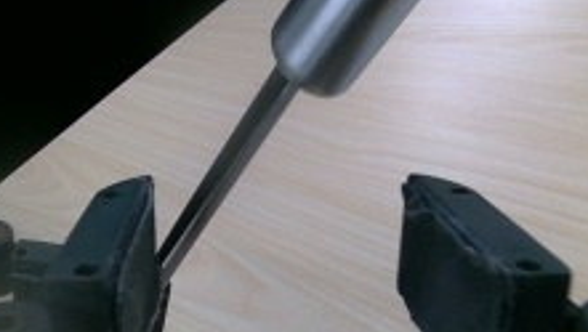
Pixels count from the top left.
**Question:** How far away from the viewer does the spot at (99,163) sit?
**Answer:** approximately 434 millimetres

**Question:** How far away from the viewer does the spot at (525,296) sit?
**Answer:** approximately 75 millimetres

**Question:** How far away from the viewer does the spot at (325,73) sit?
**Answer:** approximately 91 millimetres

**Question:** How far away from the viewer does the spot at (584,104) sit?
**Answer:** approximately 328 millimetres

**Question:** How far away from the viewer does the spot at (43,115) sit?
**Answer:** approximately 1312 millimetres

